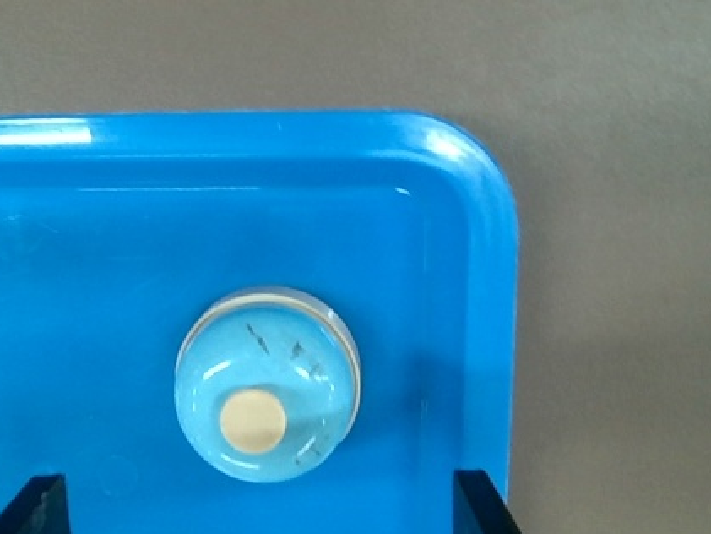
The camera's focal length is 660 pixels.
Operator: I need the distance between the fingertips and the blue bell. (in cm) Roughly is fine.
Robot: 4
